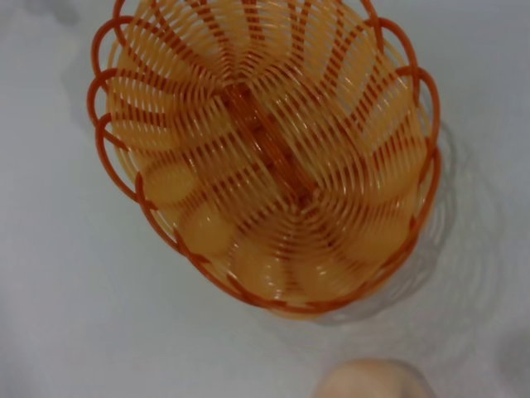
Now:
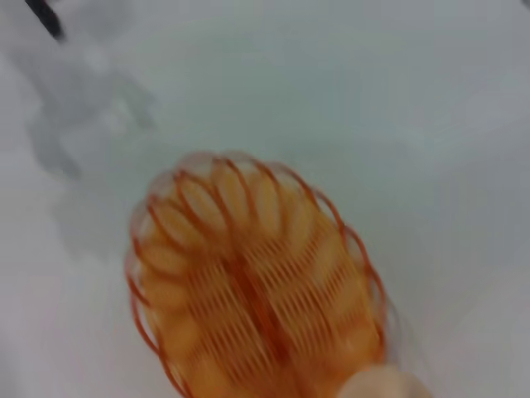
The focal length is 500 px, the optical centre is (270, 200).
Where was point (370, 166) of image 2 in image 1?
out of view
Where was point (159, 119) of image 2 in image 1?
out of view
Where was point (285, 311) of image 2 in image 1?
[303, 146]
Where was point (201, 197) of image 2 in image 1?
[185, 15]
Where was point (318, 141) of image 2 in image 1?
out of view
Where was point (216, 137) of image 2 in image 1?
out of view
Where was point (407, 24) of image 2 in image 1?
out of view
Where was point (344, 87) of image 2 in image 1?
out of view
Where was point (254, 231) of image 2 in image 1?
[258, 54]
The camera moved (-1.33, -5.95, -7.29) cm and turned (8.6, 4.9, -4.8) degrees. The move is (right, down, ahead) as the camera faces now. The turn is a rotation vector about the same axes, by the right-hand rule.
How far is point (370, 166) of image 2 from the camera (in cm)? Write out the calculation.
Same point in image 1: out of view, so can't triangulate
Depth by eye: about 41.1 cm
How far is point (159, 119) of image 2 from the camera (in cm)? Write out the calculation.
Same point in image 1: out of view, so can't triangulate
Depth by eye: about 44.1 cm
